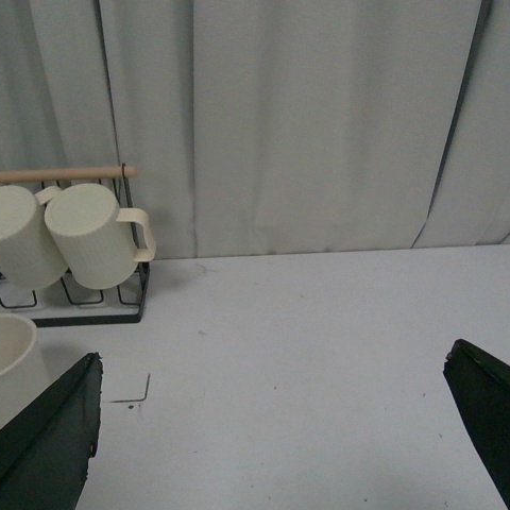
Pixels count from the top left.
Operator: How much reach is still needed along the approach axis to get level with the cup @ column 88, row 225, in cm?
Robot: 30.7 centimeters
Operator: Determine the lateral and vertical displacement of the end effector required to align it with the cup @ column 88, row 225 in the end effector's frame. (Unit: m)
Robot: 0.143 meters to the left and 0.112 meters down
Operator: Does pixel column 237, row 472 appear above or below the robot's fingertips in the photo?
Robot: below
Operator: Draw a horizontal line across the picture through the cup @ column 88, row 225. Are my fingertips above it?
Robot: no
